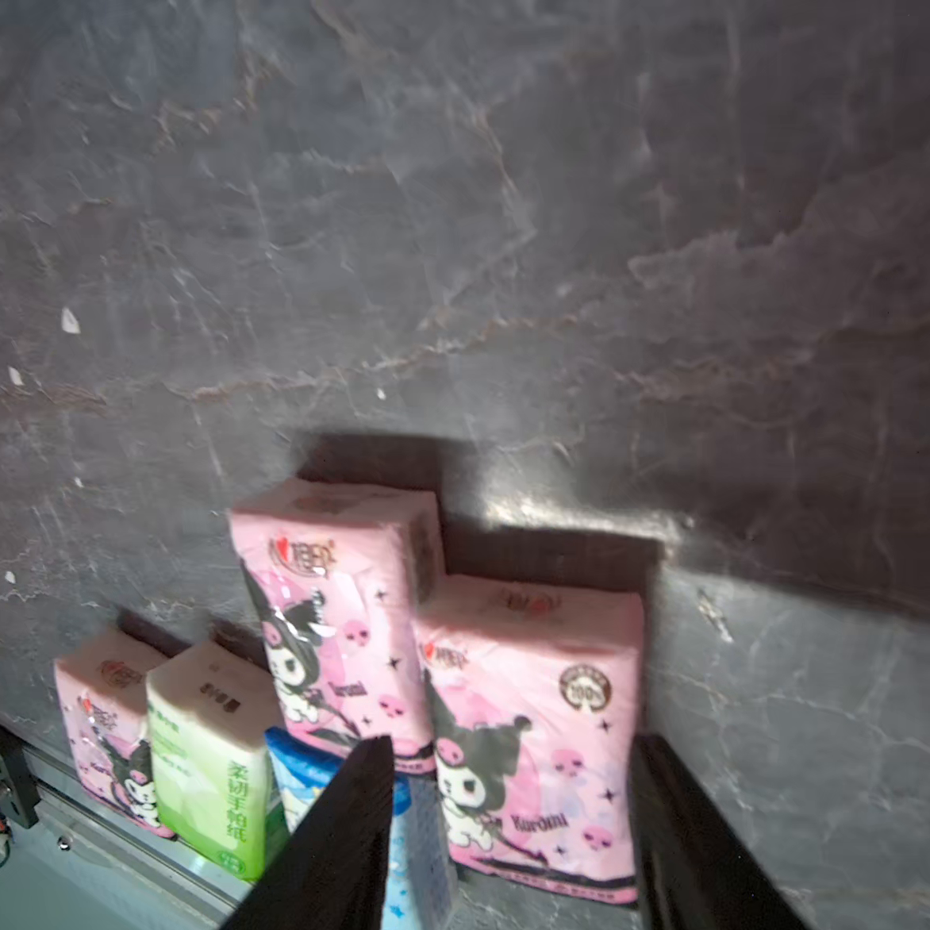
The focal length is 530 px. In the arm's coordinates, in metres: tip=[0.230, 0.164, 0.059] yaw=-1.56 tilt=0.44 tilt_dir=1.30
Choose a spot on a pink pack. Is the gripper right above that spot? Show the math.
Pink pack: pixel (533, 708)
Going straight down, the gripper lands at: (552, 678)
Error right in the picture ≈ -0.004 m
Error up in the picture ≈ -0.009 m
Picture right, in the arm's axes = (cos(yaw), sin(yaw)) = (cos(-1.56), sin(-1.56)) = (0.011, -1.000)
Picture up, in the arm's axes = (-sin(yaw), cos(yaw)) = (1.000, 0.011)
Move = error right · picture right + error up · picture up = -0.004 · (0.011, -1.000) + (-0.009) · (1.000, 0.011) = (-0.009, 0.004) m
New position = tip + move = (0.230, 0.164) + (-0.009, 0.004) = (0.221, 0.168) m
Distance to move = √((-0.009)² + 0.004²) = 0.010 m
Lined up (within 0.02 m)? 0.010 < 0.02, so yes
